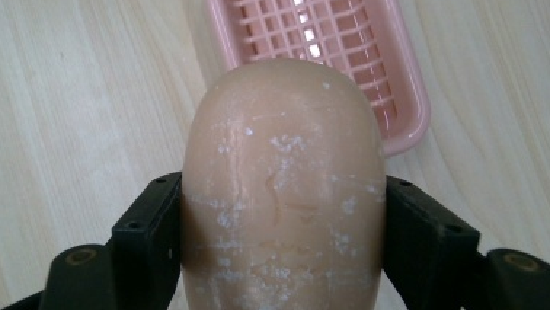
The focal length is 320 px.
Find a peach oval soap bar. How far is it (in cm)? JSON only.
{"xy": [283, 200], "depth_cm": 7.1}
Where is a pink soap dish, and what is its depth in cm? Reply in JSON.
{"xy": [341, 31], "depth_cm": 15.2}
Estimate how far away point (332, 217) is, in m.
0.07
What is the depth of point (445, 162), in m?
0.17
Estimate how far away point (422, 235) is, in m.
0.07
